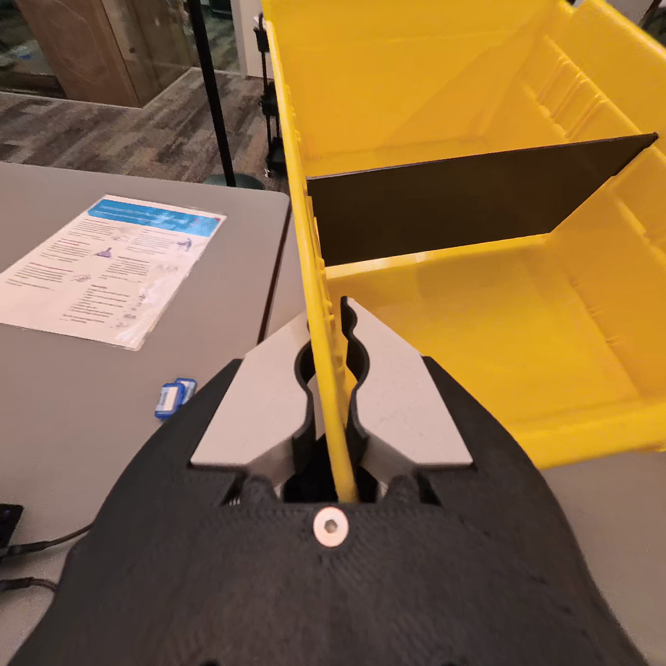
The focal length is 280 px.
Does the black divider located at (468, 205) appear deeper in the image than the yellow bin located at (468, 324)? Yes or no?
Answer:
No.
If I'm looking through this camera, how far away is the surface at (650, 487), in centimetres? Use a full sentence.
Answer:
The surface at (650, 487) is at a depth of 27.1 centimetres.
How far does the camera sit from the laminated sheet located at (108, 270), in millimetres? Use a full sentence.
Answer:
The laminated sheet located at (108, 270) has a depth from the camera of 391 millimetres.
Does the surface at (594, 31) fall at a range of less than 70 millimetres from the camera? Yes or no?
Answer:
No.
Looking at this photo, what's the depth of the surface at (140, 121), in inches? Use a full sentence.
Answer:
The distance between the lens and the surface at (140, 121) is 86.4 inches.
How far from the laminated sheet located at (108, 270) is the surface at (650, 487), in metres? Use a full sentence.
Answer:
The segment joining the surface at (650, 487) and the laminated sheet located at (108, 270) has a length of 0.677 metres.
